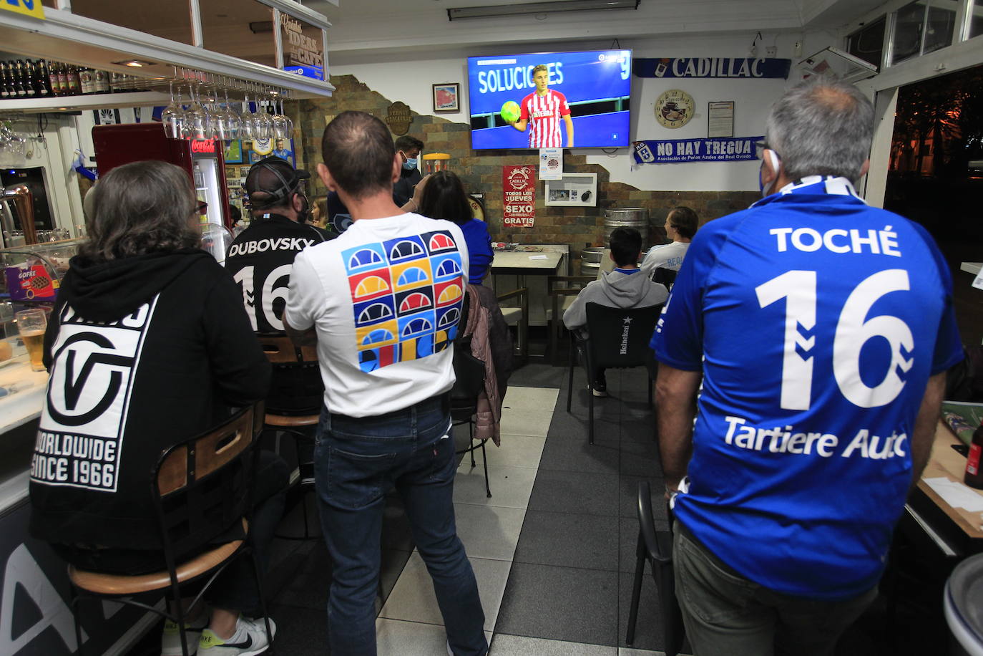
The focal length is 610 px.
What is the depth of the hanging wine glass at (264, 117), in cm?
304.1
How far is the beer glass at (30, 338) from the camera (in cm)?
182.4
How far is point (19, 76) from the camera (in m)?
3.30
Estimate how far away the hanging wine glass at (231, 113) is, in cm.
289.6
